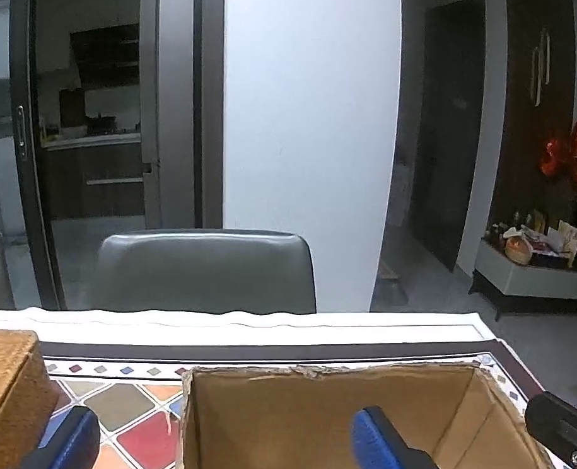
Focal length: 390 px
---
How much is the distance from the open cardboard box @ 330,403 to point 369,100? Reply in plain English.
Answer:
~1.17 m
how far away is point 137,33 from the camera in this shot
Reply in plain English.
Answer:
It's roughly 2.81 m from the lens.
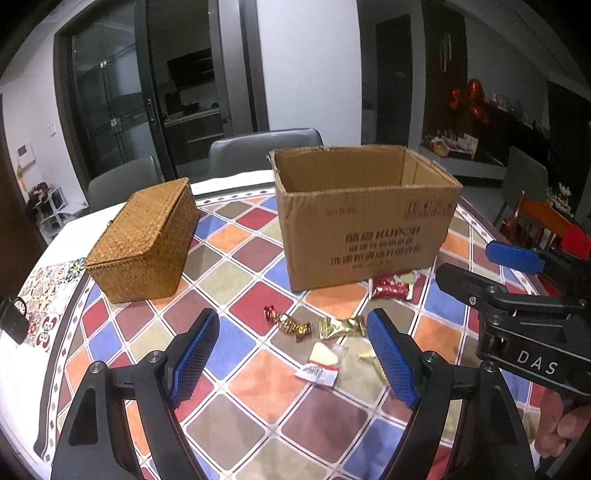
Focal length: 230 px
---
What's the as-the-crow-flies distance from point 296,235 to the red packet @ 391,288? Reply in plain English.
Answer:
I get 0.15 m.
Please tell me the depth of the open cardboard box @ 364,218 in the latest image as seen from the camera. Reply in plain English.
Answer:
0.23 m.
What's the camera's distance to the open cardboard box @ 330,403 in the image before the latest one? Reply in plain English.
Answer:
Approximately 0.26 m.
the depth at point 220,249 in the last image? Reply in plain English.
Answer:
Looks like 0.39 m.
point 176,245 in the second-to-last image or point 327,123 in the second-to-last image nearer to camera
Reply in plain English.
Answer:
Point 176,245 in the second-to-last image.
